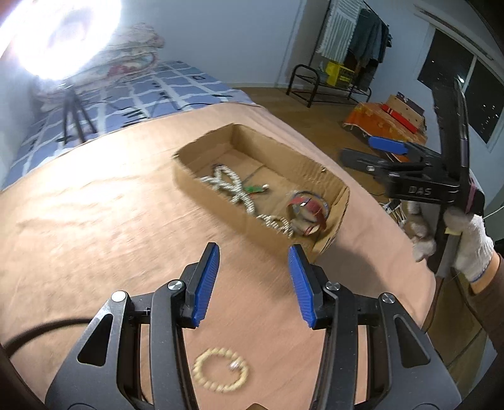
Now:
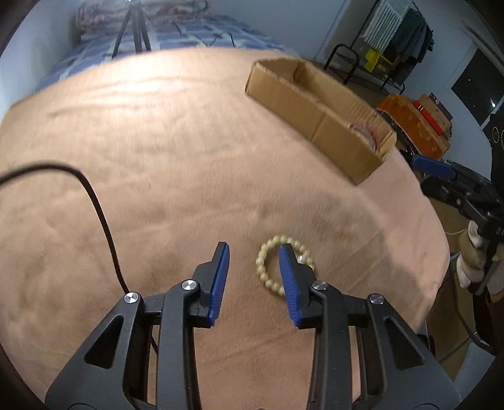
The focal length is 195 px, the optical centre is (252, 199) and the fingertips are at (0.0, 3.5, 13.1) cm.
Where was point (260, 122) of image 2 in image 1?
[190, 225]
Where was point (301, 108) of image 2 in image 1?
[224, 208]
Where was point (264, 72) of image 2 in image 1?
[181, 170]
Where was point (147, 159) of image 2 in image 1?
[99, 286]
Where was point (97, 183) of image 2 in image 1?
[70, 309]
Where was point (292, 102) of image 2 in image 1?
[214, 200]
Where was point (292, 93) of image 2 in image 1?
[211, 193]
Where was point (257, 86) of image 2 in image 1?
[182, 182]
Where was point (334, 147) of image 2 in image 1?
[268, 241]
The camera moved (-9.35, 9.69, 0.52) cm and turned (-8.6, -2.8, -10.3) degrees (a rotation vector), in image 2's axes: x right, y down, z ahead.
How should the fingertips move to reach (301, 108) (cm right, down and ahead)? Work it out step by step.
In image 1: (224, 208)
Lens distortion: too large to triangulate
Estimated depth ≈ 25.5 cm
Right of the camera ≈ 7.1 cm
Down from the camera ≈ -13.1 cm
Offset = (right, down, depth) - fingertips = (7.1, -13.1, 25.5) - (0.0, 3.5, 13.1) = (7.1, -16.6, 12.4) cm
If I closed now, would that point be between the fingertips? no
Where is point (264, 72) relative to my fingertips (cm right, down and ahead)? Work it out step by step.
In image 1: (181, 170)
Lens distortion: too large to triangulate
Estimated depth ≈ 25.3 cm
Right of the camera ≈ 1.8 cm
Down from the camera ≈ -19.6 cm
Offset = (right, down, depth) - fingertips = (1.8, -19.6, 25.3) - (0.0, 3.5, 13.1) = (1.8, -23.1, 12.2) cm
If I closed now, would that point be between the fingertips? no
